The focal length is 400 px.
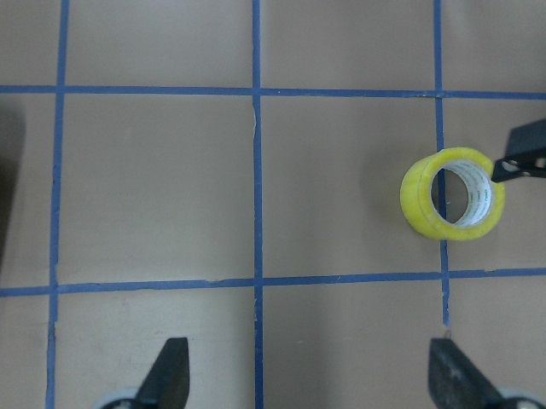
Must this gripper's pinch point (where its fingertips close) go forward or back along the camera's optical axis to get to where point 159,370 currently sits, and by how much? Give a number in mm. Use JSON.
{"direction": "back", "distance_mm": 38}

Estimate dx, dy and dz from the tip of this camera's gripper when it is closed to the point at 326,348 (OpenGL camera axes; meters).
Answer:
(0.051, -0.119, -0.329)

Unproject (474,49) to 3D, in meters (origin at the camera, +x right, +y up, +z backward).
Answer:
(0.271, 0.213, -0.537)

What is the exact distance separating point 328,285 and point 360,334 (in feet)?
0.24

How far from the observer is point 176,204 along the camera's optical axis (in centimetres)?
48.5

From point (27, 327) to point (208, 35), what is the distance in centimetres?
41.5

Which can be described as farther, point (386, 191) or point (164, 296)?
point (386, 191)

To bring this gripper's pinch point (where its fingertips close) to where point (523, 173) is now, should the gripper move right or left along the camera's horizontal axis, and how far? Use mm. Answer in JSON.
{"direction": "right", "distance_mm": 240}

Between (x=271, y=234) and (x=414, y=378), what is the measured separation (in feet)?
0.84

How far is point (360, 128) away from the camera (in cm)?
51.5

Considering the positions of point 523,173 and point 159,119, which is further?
point 159,119

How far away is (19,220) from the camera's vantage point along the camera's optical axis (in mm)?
466

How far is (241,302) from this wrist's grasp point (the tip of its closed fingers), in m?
0.33

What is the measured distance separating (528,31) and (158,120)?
1.701 feet

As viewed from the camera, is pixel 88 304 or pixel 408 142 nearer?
pixel 88 304

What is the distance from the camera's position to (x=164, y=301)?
0.47m

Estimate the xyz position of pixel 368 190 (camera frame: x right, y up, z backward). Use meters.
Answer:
(0.120, 0.020, -0.510)

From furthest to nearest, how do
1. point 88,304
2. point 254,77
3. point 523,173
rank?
point 254,77 → point 88,304 → point 523,173

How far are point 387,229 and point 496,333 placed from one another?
0.20 m

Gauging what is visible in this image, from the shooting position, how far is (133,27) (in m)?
0.49

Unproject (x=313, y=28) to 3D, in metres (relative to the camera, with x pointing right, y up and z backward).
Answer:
(0.050, 0.233, -0.518)

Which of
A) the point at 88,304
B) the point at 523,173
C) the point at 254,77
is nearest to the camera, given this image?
the point at 523,173

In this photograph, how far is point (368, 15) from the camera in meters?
0.53

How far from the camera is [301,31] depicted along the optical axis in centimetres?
51.6

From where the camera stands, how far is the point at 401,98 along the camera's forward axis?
52.3 cm

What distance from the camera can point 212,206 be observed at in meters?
0.49

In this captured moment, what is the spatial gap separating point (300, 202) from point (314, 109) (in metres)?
0.12
